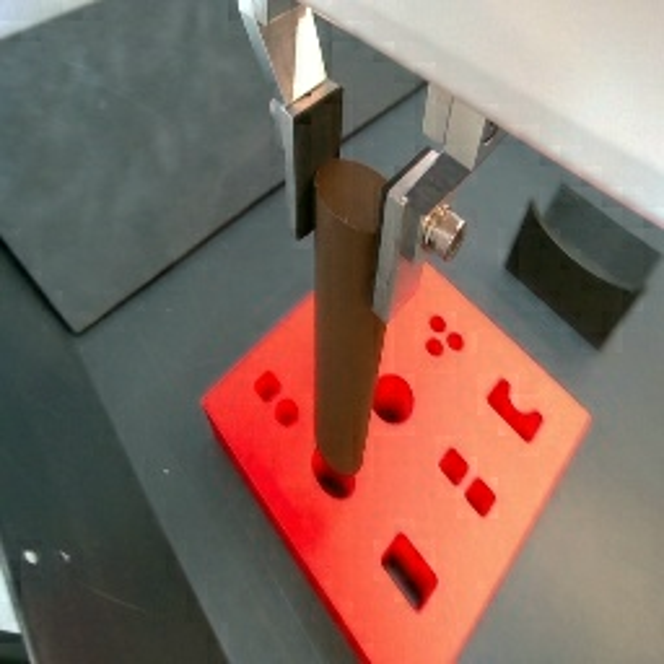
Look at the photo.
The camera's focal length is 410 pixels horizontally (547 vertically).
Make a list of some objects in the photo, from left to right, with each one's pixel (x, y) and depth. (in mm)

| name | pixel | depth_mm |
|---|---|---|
| dark gray flat panel | [94, 577] | 234 |
| dark gray flat panel | [133, 130] | 425 |
| red block with holes | [468, 439] | 321 |
| black curved block | [574, 258] | 399 |
| dark gray flat panel | [587, 584] | 319 |

